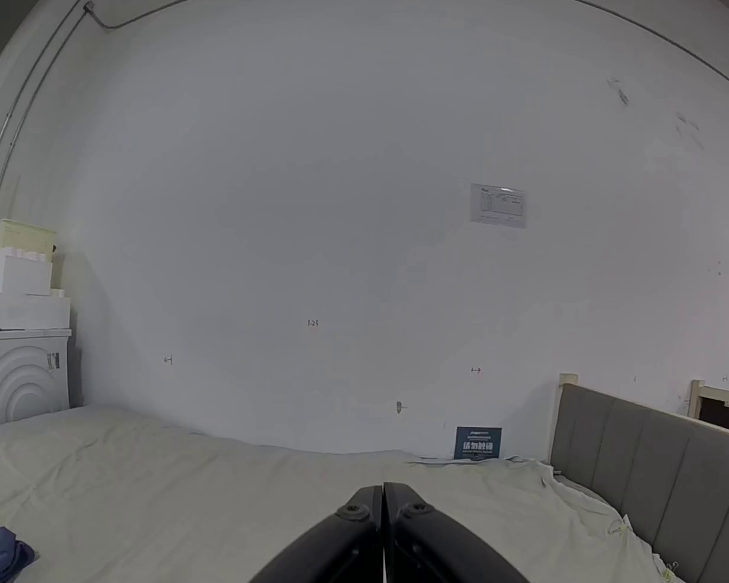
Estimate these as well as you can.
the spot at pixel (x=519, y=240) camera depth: 120 cm.
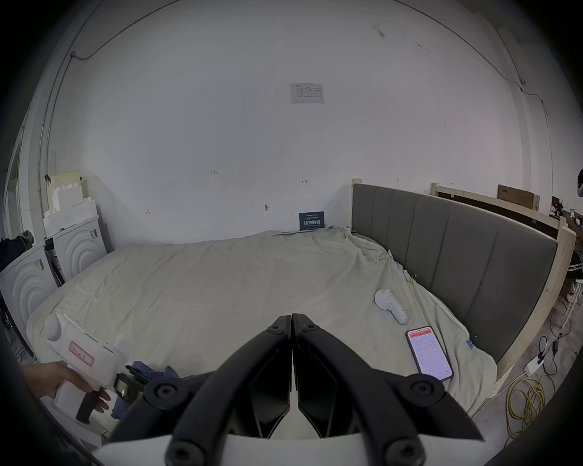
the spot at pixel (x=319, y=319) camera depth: 45 cm.
